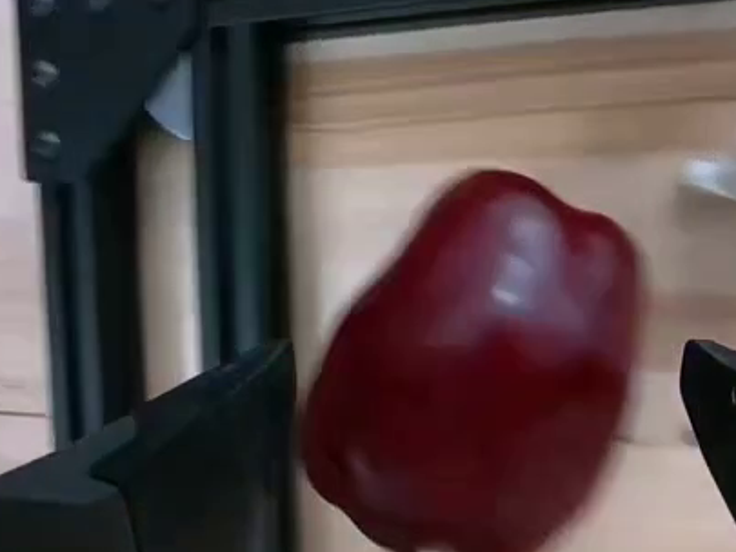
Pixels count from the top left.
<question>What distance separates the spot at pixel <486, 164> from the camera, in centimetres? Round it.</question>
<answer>~16 centimetres</answer>
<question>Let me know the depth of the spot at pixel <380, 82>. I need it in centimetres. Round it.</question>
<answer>~17 centimetres</answer>
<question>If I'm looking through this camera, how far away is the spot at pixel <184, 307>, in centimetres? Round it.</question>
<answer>~20 centimetres</answer>
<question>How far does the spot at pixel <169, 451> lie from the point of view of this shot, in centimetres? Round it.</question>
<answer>~7 centimetres</answer>
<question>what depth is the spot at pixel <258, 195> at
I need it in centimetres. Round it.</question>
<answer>~18 centimetres</answer>
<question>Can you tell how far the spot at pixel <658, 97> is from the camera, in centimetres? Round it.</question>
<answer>~14 centimetres</answer>
